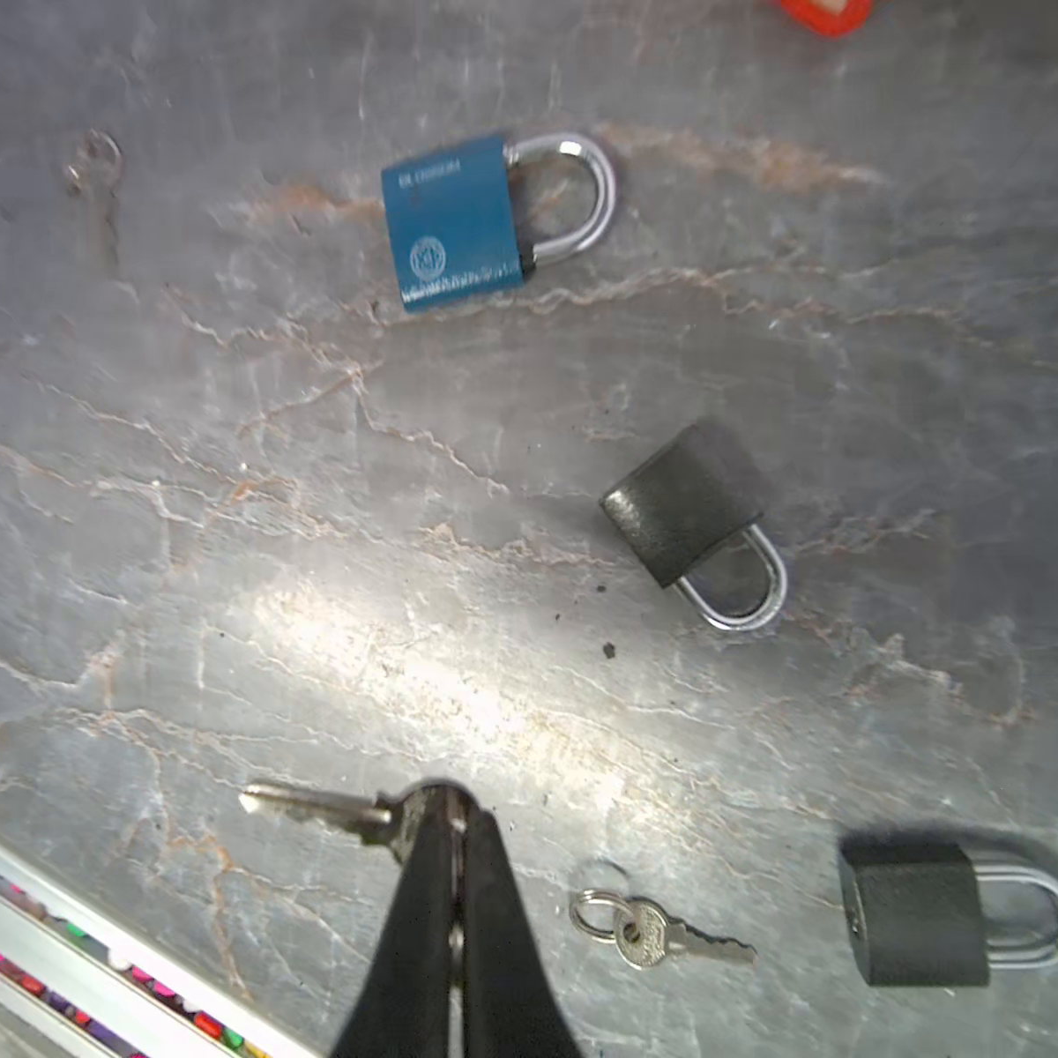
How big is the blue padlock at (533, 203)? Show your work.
Actual size ≈ 6.3 cm
Endpoints: (389, 238), (619, 183)
Size in the image = √((619 - 389)² + (238 - 183)²) = 236 px
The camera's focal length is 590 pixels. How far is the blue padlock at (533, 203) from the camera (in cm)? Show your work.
Depth = focal length × actual size / size in the image = 590 × 6.3 / 236 = 15.8 cm
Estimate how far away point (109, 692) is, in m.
0.21
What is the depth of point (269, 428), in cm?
19.3
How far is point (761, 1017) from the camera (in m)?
0.17
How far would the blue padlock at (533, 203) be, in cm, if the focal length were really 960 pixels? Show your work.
Depth = focal length × actual size / size in the image = 960 × 6.3 / 236 = 25.6 cm
